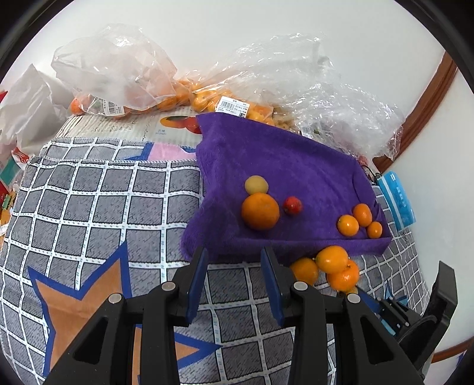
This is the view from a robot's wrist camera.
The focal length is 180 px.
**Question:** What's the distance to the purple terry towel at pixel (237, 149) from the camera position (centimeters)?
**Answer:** The purple terry towel at pixel (237, 149) sits about 25.4 cm away.

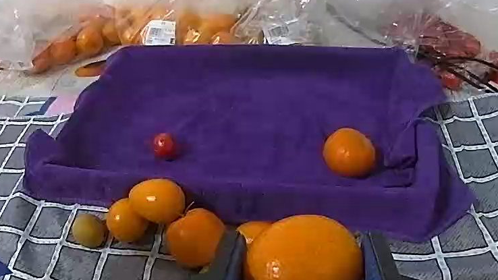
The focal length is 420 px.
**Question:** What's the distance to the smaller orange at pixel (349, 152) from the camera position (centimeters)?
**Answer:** The smaller orange at pixel (349, 152) sits about 33.0 cm away.

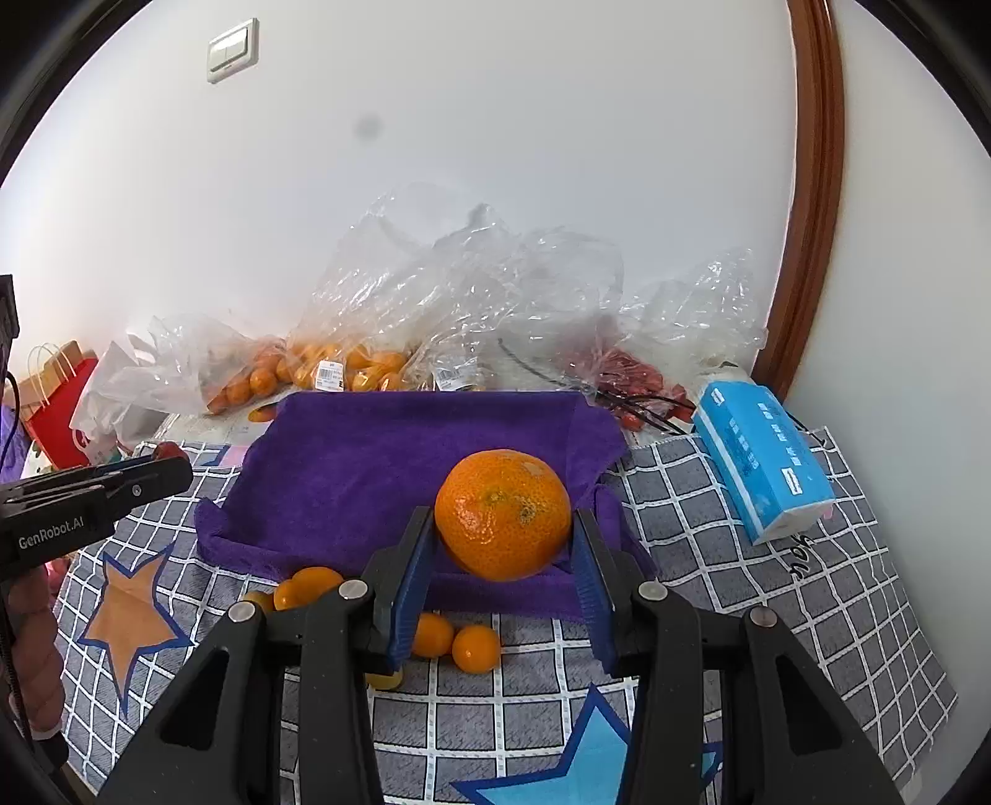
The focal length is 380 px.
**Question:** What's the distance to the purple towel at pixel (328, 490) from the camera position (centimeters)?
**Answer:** The purple towel at pixel (328, 490) sits about 32.9 cm away.

